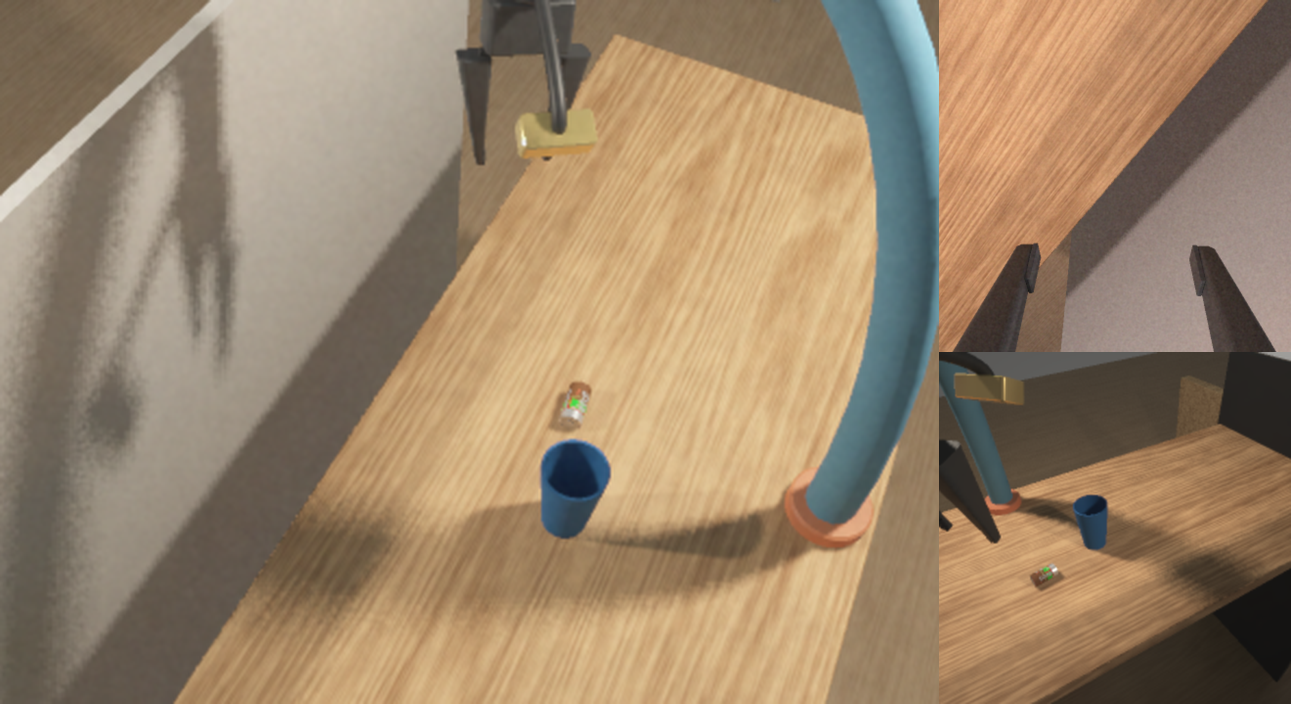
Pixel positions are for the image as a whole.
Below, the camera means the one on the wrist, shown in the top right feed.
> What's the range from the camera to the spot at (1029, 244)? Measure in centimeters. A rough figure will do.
13 centimeters.
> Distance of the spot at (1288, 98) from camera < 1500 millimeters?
Yep.
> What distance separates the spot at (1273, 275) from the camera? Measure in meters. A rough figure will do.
0.46 meters.
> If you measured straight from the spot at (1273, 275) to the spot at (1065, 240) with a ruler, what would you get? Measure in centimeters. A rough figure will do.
124 centimeters.
